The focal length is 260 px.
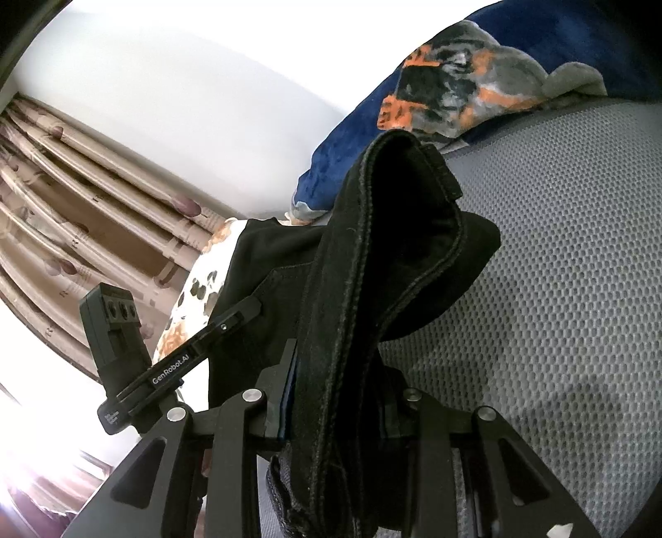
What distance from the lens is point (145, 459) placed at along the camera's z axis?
46 millimetres

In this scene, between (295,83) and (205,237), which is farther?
(205,237)

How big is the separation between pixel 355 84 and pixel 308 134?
186mm

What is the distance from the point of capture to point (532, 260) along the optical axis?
0.474 ft

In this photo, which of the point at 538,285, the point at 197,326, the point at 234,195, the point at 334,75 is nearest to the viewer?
the point at 538,285

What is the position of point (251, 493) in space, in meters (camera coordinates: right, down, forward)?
(-0.019, 0.051, 0.043)

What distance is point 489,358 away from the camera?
14.5cm

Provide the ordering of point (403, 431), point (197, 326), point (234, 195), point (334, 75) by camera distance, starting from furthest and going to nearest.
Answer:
1. point (234, 195)
2. point (197, 326)
3. point (334, 75)
4. point (403, 431)

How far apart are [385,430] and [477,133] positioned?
0.34 metres

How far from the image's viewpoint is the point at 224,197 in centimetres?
92.7

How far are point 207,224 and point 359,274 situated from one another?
104.5 centimetres

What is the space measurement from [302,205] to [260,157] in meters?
0.22

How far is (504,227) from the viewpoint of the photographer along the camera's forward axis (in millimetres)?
178

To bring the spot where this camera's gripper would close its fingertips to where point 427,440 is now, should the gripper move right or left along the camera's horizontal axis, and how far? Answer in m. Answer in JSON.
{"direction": "right", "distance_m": 0.026}

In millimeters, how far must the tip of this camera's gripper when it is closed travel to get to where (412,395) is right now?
59

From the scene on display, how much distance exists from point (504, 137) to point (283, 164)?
0.57 m

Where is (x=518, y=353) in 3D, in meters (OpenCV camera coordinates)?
(0.124, 0.048, 0.128)

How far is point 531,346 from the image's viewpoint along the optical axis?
121 mm

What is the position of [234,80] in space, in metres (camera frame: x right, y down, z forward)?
(-0.209, -0.439, 0.399)

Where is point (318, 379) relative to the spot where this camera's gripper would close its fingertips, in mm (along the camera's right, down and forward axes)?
(-4, -8, -60)

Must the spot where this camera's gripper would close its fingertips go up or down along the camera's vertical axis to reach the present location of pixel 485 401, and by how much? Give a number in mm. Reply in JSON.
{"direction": "down", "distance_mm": 43}

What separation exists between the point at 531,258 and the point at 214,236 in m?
0.89

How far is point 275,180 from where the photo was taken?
727mm

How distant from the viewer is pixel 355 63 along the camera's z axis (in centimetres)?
31.2

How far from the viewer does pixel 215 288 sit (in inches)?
26.68

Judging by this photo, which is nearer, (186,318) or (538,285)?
(538,285)

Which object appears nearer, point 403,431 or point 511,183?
point 403,431
